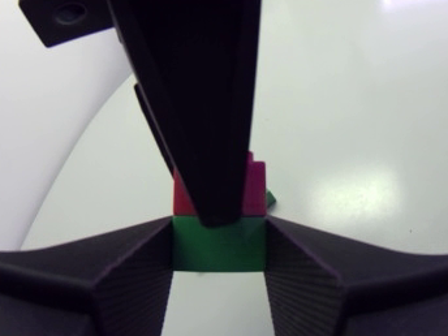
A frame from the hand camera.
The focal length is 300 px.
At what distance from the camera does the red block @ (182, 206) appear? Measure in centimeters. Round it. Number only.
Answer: 10
